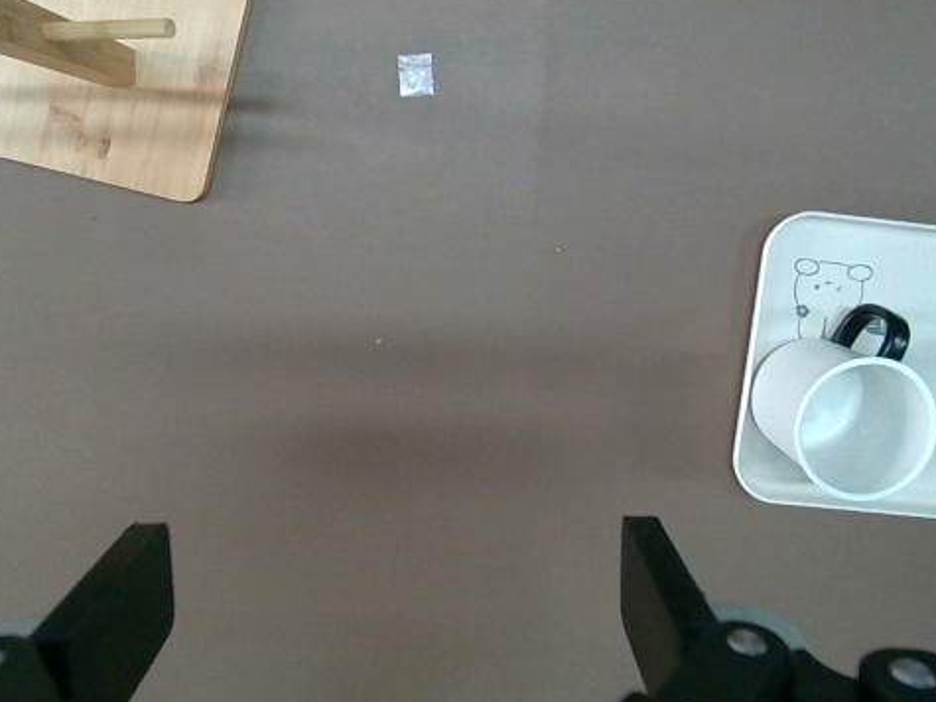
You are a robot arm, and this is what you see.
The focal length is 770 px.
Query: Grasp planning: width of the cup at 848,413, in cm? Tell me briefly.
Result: The cup at 848,413 measures 9.7cm across.
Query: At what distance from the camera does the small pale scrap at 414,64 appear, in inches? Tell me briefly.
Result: Relative to the camera, the small pale scrap at 414,64 sits at a depth of 21.5in.
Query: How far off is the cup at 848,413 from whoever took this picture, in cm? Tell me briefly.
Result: Seen from the camera, the cup at 848,413 lies at a depth of 57.6cm.
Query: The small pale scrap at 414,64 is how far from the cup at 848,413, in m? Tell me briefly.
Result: The distance from the cup at 848,413 to the small pale scrap at 414,64 is 0.417m.
